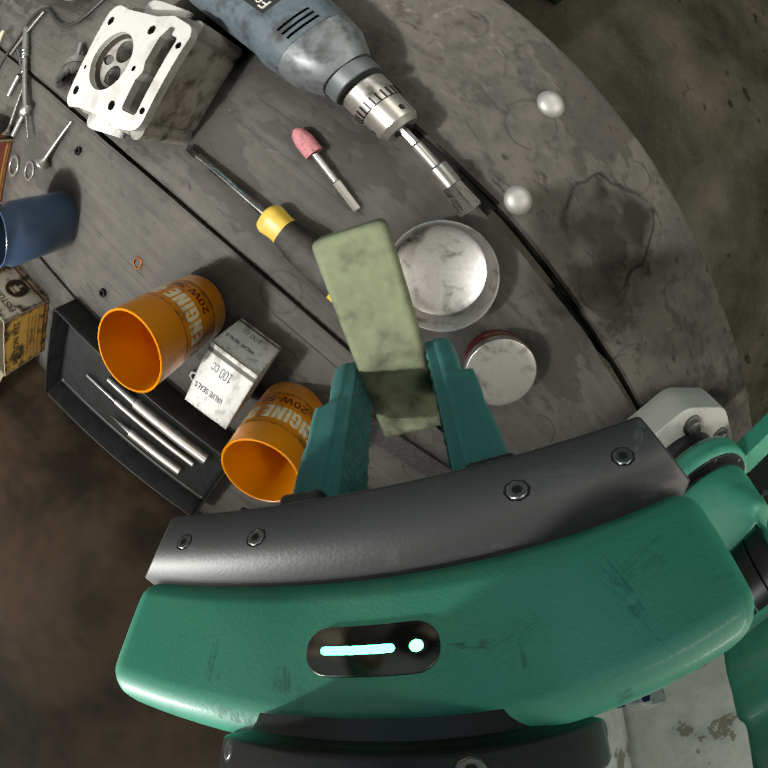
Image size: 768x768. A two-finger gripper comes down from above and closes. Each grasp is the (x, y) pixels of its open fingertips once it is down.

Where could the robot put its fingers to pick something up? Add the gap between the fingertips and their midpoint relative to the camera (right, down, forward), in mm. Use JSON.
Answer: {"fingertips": [[313, 179], [342, 159]], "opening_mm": 29, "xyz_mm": [-46, -173, 251]}

